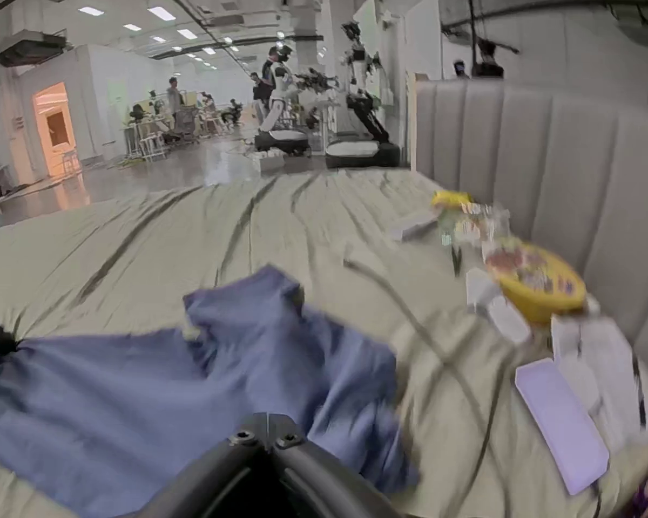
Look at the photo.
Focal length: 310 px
> What's the depth to the spot at pixel [116, 273] (inches)? No need to be exact.
roughly 19 inches
> Now find how far the spot at pixel [455, 152] is from the spot at pixel [433, 81]. Report lengths in inches. No need to be exact.
roughly 11 inches
> Estimate the real-world distance between the spot at pixel [136, 110] and the spot at pixel [194, 171]. Report lengths in inches. No need to be exact.
roughly 114 inches
> How far away from the viewer does the spot at pixel [455, 152] sit (inches)? No need to be exact.
roughly 33 inches
> What's the camera depth reading for the spot at pixel [194, 171] (inches)? No need to be exact.
roughly 150 inches
> What's the depth of the spot at pixel [293, 377] in this frame (inches)? No need to be exact.
roughly 11 inches
> What's the camera's distance to the spot at pixel [433, 81] (inches)? No need to be exact.
roughly 35 inches
> Could you work out the distance between the spot at pixel [92, 84] and the spot at pixel [293, 377] (inches)? No need to be exact.
roughly 299 inches
